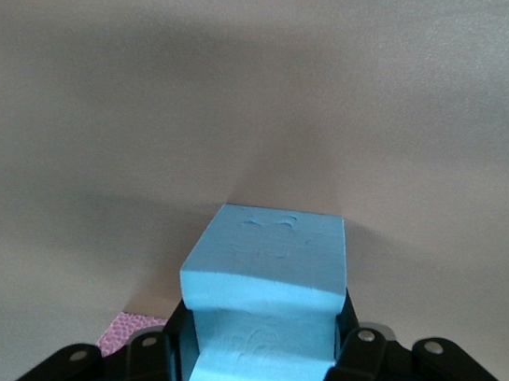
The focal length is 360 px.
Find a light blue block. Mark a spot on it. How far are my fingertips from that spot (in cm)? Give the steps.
Where the fingertips would meet: at (267, 303), depth ≈ 16.4 cm
Light blue block: at (264, 272), depth ≈ 12.8 cm
Forward = object depth − fingertip depth = 12.8 − 16.4 = -3.6 cm
Right of the fingertips ≈ 0.2 cm
Down from the fingertips ≈ -2.4 cm
Total distance = √(forward² + right² + down²) = √((-3.6)² + 0.2² + (-2.4)²) = 4.3 cm
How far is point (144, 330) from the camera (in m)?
0.120
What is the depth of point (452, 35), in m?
0.144
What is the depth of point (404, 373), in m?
0.103
